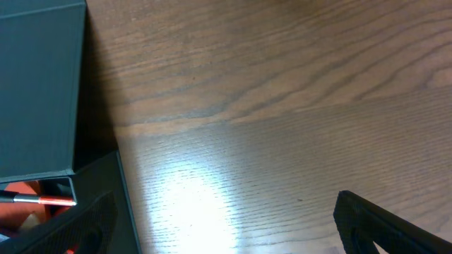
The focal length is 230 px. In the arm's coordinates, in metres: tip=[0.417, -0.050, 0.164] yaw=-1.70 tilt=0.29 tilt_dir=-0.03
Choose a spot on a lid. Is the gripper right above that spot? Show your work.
Lid: at (41, 23)
Where the gripper would land: (228, 134)
Gap right in the picture ≈ -0.206 m
Gap up in the picture ≈ 0.122 m
Picture right, in the arm's axes = (cos(yaw), sin(yaw)) = (cos(-1.70), sin(-1.70)) = (-0.129, -0.992)
Picture up, in the arm's axes = (-sin(yaw), cos(yaw)) = (0.992, -0.129)
Move = gap right × picture right + gap up × picture up = -0.206 × (-0.129, -0.992) + 0.122 × (0.992, -0.129) = (0.148, 0.189) m
New position = tip + move = (0.417, -0.050) + (0.148, 0.189) = (0.565, 0.139) m
Length of the move = √(0.148² + 0.189²) = 0.240 m
Lined up (within 0.02 m)? 0.240 ≥ 0.02, so no
